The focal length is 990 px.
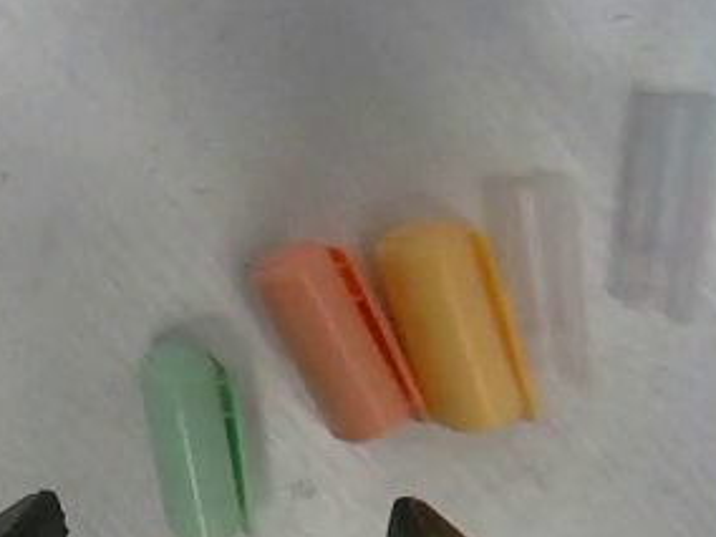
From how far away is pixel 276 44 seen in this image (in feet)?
0.653

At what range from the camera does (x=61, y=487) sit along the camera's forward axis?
223mm

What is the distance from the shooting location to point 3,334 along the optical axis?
0.707 ft

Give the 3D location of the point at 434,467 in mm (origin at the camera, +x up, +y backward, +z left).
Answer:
(-44, -215, -17)

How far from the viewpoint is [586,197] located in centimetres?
20.0

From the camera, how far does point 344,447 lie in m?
0.216

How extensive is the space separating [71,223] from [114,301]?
0.062 feet

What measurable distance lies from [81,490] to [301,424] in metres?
0.055

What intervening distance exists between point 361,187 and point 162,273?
1.81 inches

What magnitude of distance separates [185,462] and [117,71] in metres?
0.080

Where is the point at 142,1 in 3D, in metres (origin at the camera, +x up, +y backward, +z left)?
(0.052, -0.199, 0.042)

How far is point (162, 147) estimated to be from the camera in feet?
0.671

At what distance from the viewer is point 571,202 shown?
20.1 centimetres

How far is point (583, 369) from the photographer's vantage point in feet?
0.682

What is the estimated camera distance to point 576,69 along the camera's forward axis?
0.196m

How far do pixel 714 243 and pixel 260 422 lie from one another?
0.326 ft

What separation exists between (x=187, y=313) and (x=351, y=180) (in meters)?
0.045

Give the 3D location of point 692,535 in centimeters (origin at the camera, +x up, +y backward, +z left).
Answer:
(-5.8, -21.4, -7.2)
